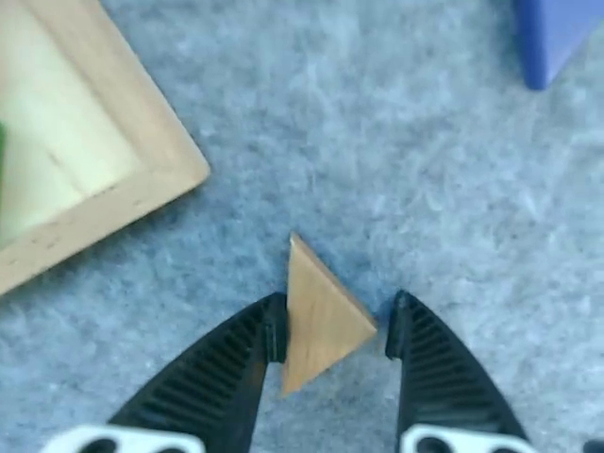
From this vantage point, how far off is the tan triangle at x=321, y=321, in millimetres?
109
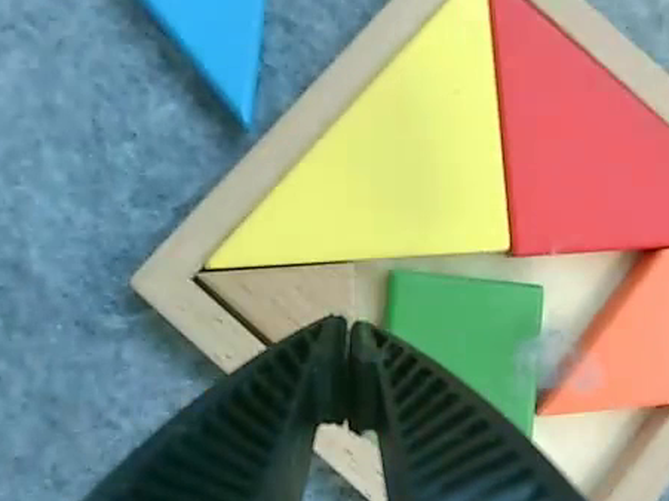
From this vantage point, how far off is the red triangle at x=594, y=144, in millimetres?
152
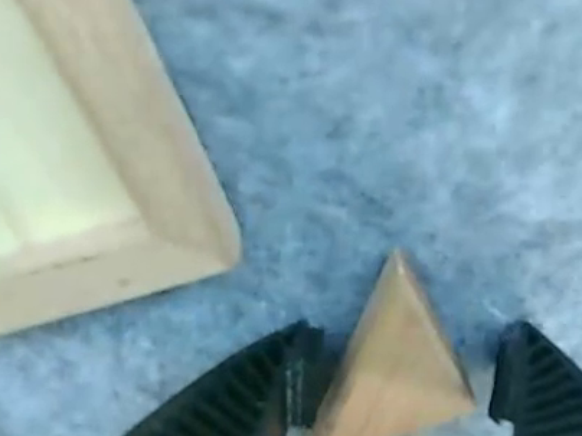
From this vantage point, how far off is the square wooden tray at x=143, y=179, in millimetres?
88
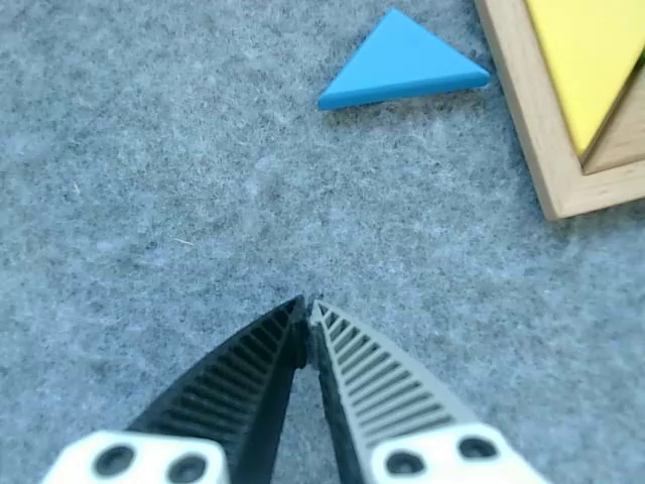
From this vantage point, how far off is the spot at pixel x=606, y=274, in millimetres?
124
